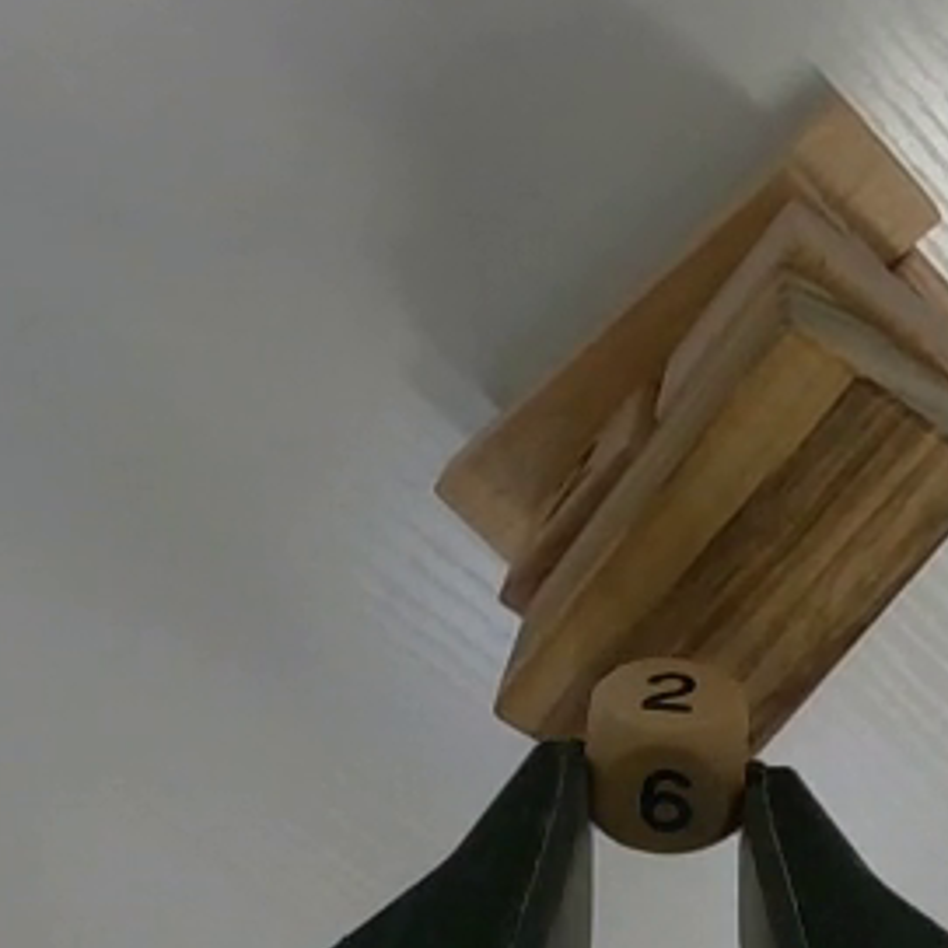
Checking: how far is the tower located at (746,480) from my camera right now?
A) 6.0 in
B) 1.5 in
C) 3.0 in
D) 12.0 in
A) 6.0 in
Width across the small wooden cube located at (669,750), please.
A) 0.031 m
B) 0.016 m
B) 0.016 m
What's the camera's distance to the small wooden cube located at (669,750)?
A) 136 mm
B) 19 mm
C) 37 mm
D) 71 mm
A) 136 mm
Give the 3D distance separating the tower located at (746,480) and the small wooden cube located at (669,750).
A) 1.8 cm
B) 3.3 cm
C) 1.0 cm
B) 3.3 cm
